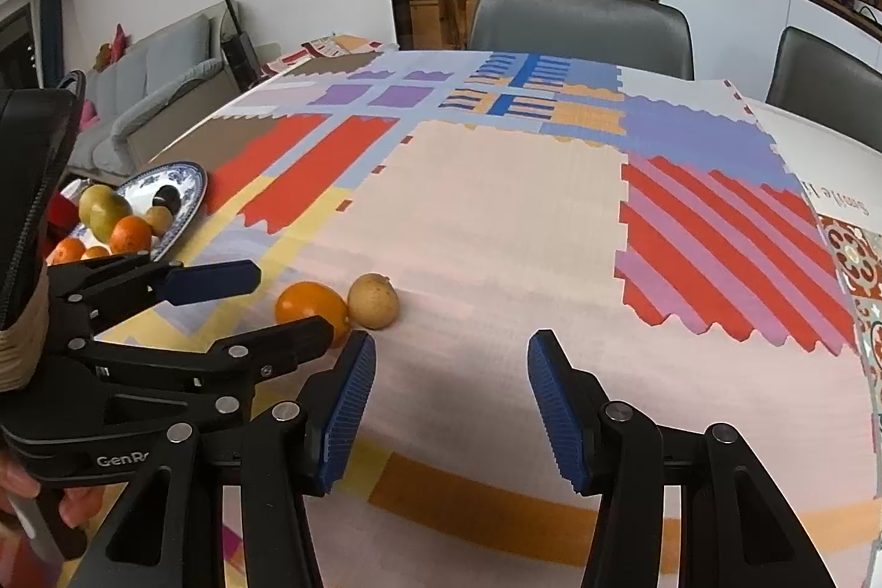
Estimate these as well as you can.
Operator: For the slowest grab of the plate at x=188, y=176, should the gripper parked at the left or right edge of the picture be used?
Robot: right
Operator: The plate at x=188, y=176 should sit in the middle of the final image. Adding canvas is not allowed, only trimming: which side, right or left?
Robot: right
